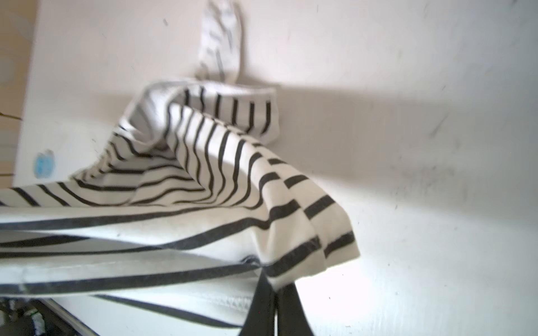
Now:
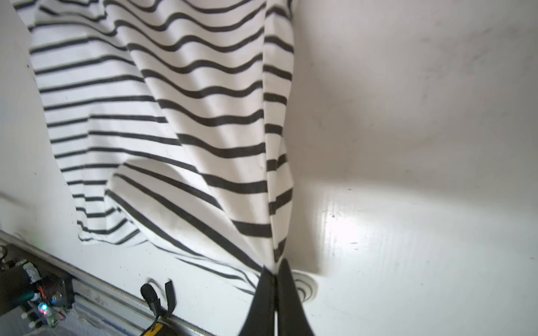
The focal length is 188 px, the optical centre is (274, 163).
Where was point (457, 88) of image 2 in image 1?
[417, 205]
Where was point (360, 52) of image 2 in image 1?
[346, 169]
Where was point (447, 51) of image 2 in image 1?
[407, 178]
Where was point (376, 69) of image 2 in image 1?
[358, 183]
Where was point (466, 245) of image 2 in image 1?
out of view
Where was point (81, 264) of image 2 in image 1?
[88, 319]
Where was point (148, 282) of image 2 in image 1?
out of view
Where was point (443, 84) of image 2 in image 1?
[407, 200]
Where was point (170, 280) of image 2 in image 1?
out of view
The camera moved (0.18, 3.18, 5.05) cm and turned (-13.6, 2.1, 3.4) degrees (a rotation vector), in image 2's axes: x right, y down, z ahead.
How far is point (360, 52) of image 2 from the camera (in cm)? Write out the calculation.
Same point in image 1: (346, 169)
Lens distortion: small, but non-square pixels can throw off triangulation
Estimated depth: about 13.4 cm
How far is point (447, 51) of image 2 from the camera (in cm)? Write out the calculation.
Same point in image 1: (407, 178)
Lens distortion: small, but non-square pixels can throw off triangulation
Estimated depth: about 11.9 cm
